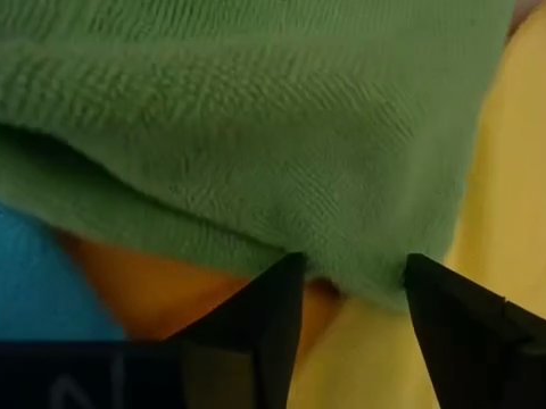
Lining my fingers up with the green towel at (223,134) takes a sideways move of 3 centimetres left.
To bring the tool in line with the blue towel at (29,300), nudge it left.
